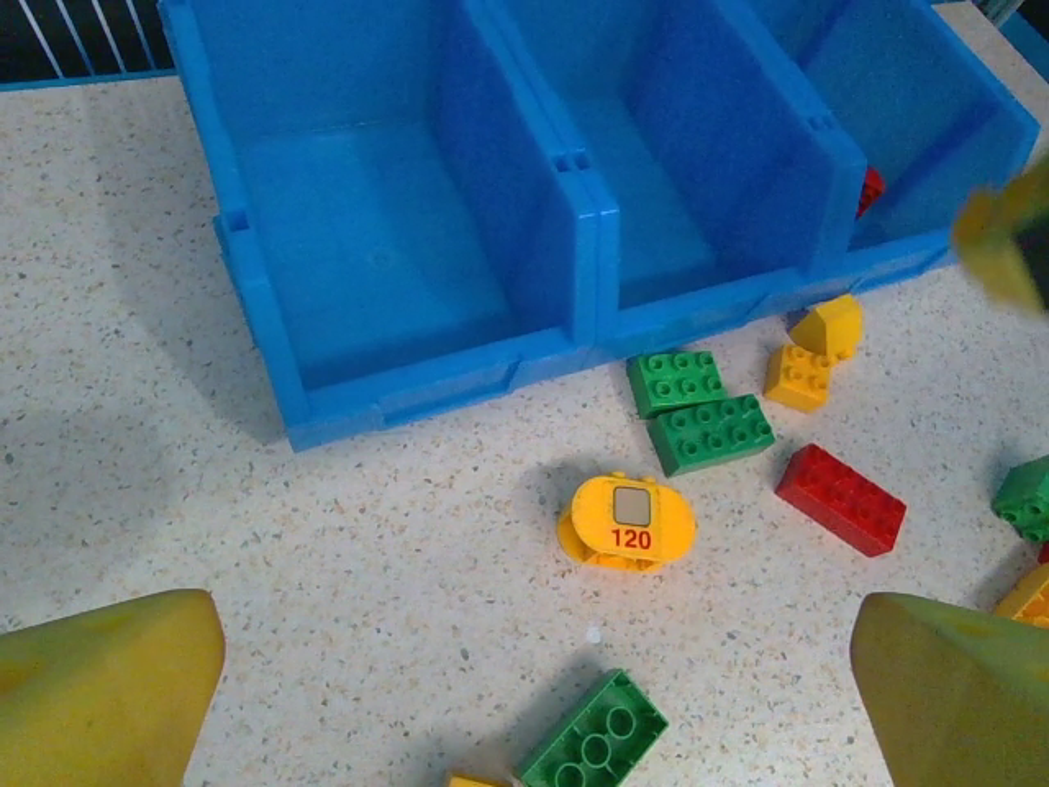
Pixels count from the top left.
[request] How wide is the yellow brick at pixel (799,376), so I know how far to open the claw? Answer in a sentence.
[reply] For the yellow brick at pixel (799,376), the width is 1.4 inches.
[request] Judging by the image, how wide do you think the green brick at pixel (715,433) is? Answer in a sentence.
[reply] The green brick at pixel (715,433) has a width of 1.4 inches.
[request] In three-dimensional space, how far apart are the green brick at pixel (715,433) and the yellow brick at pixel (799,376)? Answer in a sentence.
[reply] The distance from the green brick at pixel (715,433) to the yellow brick at pixel (799,376) is 2.9 inches.
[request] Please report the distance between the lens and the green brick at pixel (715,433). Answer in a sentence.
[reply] The z-distance from the camera to the green brick at pixel (715,433) is 13.8 inches.
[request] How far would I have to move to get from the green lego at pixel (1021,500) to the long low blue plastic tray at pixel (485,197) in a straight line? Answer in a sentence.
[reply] Measured point to point, the green lego at pixel (1021,500) and the long low blue plastic tray at pixel (485,197) are 14.3 inches apart.
